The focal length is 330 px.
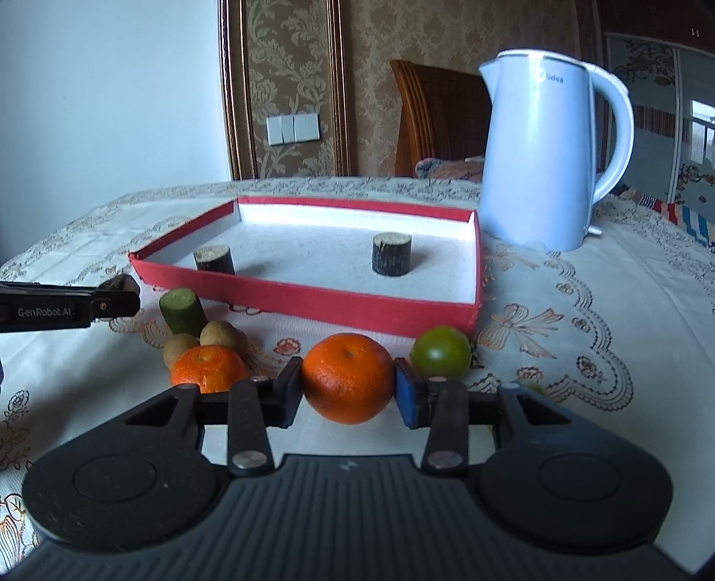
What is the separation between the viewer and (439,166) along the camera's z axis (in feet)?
3.634

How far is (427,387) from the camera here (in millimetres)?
99

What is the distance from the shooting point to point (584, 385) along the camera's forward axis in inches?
6.28

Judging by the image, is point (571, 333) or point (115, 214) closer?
point (571, 333)

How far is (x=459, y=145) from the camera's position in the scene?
1.213 metres

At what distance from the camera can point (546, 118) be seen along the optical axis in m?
0.280

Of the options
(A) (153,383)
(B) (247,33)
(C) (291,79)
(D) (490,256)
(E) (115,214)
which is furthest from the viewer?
(C) (291,79)

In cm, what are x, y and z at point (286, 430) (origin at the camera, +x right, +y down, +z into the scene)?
(-3.1, 7.6, 15.9)

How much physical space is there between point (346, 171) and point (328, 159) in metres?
0.085

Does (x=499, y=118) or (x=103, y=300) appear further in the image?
(x=499, y=118)

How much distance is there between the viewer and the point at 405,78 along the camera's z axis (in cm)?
105.3

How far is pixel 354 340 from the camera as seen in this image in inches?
5.16

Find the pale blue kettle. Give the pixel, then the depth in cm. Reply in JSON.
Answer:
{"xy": [550, 152], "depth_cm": 29.4}

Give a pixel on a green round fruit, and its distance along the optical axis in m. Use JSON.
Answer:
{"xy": [440, 353], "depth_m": 0.168}

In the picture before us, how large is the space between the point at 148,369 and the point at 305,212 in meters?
0.271

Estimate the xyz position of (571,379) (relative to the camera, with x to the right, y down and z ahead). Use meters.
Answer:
(0.139, 0.060, 0.166)

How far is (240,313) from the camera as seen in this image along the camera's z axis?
0.253m

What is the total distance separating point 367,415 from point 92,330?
26.5 cm

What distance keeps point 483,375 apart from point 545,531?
0.160 meters
